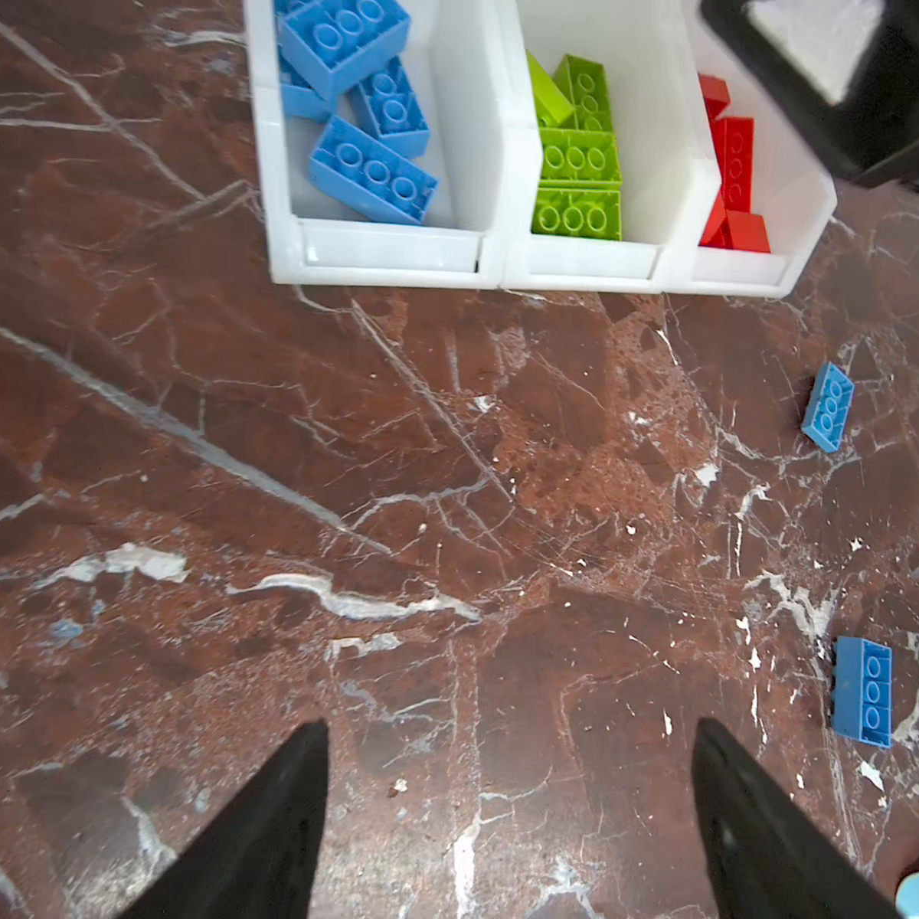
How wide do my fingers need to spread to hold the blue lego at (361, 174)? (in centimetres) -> 4.0
